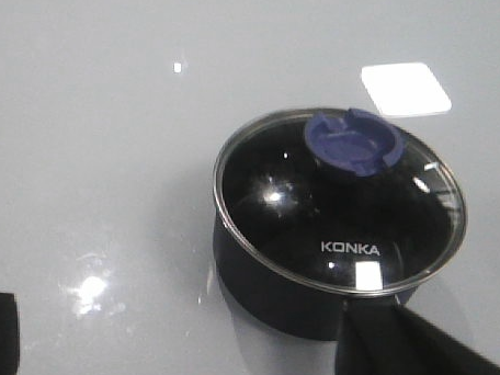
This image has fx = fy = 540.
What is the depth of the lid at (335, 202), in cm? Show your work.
Physical size ≈ 16.9 cm
Edge pixels: (216, 202), (463, 202)
Size in pixels = 463 − 216 = 247 px
Depth = focal length × physical size / size in pixels = 540 × 16.9 / 247 = 36.9 cm
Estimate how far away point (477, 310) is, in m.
0.417
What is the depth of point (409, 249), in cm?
34.4
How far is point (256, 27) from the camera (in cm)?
65.0
